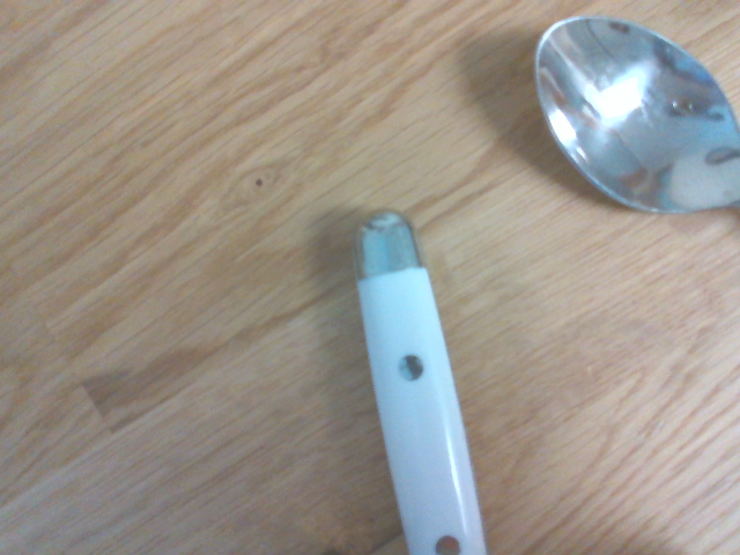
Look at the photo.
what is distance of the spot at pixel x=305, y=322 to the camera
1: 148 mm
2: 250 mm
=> 1
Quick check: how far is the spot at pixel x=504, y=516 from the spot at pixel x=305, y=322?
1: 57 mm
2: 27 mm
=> 1
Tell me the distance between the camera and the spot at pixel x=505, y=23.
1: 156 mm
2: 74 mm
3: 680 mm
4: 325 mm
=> 1
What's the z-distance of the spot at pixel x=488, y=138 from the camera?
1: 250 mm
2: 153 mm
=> 2
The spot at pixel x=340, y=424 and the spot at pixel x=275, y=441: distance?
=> 14 mm
